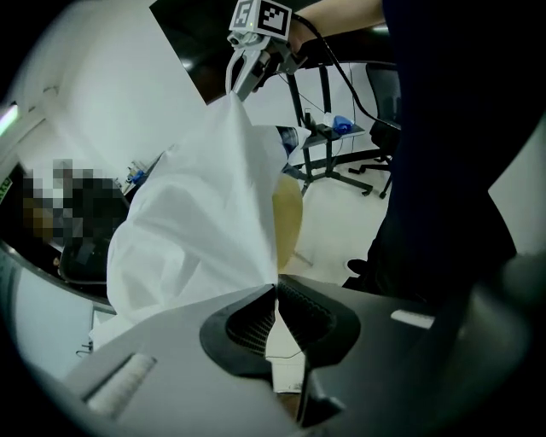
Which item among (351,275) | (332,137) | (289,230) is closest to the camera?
(289,230)

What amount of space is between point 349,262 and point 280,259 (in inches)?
29.60

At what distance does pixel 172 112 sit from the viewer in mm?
767

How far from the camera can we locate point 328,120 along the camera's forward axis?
2.250 feet

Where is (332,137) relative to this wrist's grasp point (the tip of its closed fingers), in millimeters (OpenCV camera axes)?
(318, -490, 527)

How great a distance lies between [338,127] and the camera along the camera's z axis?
636 millimetres

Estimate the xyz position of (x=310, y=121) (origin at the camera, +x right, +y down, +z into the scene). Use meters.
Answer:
(0.216, -0.558, 0.662)

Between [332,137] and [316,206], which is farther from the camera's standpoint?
[316,206]

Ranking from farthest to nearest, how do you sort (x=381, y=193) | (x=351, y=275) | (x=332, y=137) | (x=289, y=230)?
(x=381, y=193) → (x=351, y=275) → (x=332, y=137) → (x=289, y=230)

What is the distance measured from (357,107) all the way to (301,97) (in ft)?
2.125

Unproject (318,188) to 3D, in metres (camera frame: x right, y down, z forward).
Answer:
(0.423, -0.253, 1.201)

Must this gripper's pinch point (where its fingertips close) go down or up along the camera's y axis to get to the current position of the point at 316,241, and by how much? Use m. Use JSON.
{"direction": "down", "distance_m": 0.160}

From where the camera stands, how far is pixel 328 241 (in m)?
0.927

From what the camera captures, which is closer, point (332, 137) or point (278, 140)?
point (278, 140)

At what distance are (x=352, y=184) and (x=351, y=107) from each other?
0.717 metres

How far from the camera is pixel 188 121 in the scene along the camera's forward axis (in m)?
0.874

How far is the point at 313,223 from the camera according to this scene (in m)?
1.039

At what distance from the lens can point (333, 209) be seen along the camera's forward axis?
1.048 m

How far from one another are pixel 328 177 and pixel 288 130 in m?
1.051

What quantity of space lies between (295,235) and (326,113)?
33.54 inches

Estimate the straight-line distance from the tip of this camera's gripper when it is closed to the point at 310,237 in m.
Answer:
0.923

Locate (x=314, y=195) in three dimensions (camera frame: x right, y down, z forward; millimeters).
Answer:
(370, -181, 1176)

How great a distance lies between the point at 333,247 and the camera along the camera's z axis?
0.897 m

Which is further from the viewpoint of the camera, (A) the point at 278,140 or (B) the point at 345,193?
(B) the point at 345,193

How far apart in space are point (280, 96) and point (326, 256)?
1.290 meters

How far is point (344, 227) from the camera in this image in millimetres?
945
